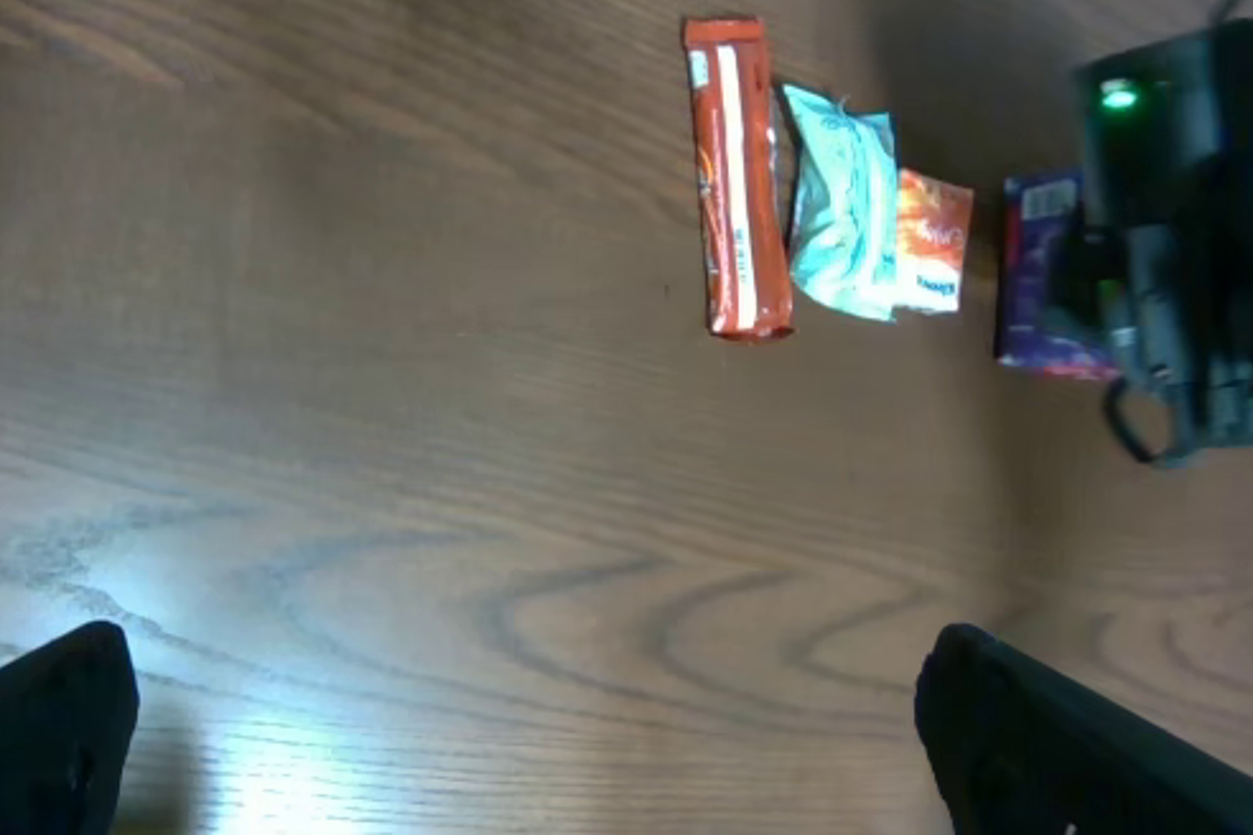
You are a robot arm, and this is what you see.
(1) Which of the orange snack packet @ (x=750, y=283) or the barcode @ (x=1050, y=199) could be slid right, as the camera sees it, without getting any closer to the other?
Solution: the barcode
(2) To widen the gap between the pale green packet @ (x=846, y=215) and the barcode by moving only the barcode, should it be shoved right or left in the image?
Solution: right
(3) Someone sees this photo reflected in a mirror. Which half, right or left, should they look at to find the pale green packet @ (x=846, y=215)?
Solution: left
